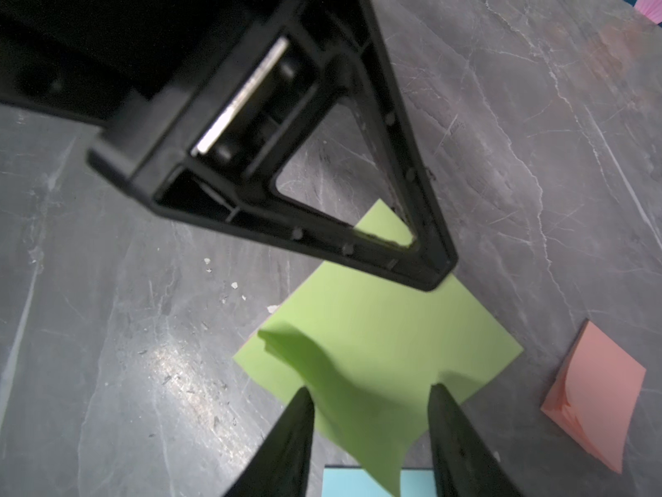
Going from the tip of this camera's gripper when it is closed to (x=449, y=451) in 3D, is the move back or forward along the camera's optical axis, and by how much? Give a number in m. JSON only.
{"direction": "back", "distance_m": 0.025}

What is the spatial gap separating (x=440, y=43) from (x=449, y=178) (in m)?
0.148

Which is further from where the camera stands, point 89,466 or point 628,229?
point 628,229

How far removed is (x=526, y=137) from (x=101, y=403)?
15.03 inches

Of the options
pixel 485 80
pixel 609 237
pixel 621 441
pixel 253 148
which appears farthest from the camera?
pixel 485 80

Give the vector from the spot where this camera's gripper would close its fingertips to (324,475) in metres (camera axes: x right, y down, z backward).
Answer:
(-0.016, 0.085, -0.085)

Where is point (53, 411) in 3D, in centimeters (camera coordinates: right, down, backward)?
(-16.9, 9.3, -19.7)

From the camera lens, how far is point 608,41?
0.274m

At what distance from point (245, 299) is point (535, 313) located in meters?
0.220

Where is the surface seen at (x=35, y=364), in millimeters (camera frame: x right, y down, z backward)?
(-186, 69, -204)

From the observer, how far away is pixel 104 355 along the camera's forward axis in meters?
0.204

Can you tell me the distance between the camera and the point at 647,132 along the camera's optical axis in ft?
0.791

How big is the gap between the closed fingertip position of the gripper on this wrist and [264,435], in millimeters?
124

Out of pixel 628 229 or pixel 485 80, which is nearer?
pixel 628 229

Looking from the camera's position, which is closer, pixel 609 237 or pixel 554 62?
pixel 609 237

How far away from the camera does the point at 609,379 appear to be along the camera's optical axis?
0.182 metres

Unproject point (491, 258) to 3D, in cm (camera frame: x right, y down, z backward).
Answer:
(13.1, 0.7, -21.3)

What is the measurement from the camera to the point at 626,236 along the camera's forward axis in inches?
8.41

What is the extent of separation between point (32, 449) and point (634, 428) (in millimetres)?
393

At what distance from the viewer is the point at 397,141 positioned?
0.070 m

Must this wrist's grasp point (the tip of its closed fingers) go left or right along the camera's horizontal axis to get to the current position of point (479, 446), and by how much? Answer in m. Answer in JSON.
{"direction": "right", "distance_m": 0.024}

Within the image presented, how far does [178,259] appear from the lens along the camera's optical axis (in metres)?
0.220

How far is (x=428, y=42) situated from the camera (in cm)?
27.3

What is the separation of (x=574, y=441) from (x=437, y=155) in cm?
22.5

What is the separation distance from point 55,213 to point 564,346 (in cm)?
39.3

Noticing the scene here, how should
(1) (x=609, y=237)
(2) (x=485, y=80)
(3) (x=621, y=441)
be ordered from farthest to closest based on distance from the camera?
1. (2) (x=485, y=80)
2. (1) (x=609, y=237)
3. (3) (x=621, y=441)

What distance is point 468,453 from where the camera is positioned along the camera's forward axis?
63 mm
